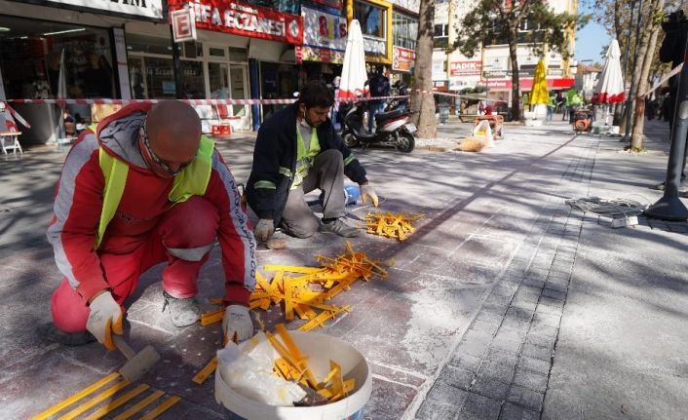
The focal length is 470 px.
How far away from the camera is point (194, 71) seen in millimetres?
15484

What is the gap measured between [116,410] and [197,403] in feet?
1.05

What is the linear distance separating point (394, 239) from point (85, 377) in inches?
107

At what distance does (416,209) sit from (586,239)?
1810 millimetres

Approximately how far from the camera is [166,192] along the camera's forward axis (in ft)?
7.30

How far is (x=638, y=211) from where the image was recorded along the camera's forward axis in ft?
16.9

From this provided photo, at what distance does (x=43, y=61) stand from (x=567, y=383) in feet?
44.8

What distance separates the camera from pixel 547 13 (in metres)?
25.1

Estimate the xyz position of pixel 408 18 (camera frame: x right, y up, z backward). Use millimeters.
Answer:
(3998, 11845, -28844)

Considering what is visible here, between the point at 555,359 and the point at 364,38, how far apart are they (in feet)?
74.6

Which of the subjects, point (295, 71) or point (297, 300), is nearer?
point (297, 300)

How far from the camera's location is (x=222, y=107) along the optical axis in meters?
16.3

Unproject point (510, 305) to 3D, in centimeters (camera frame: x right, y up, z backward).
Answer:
(103, -59, -289)

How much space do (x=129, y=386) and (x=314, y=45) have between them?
18.1 m

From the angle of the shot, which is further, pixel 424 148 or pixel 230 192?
pixel 424 148

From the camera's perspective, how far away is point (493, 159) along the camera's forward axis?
32.3ft

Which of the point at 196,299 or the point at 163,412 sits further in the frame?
the point at 196,299

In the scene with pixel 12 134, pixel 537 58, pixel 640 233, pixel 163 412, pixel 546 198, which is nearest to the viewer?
pixel 163 412

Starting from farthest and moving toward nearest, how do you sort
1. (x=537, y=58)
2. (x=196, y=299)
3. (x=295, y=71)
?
(x=537, y=58) → (x=295, y=71) → (x=196, y=299)

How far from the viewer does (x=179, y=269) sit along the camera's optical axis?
8.61 feet

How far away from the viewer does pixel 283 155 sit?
384cm

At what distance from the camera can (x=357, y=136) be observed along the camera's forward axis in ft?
37.9

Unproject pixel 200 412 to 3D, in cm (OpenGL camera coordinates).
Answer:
(-58, -82, -189)
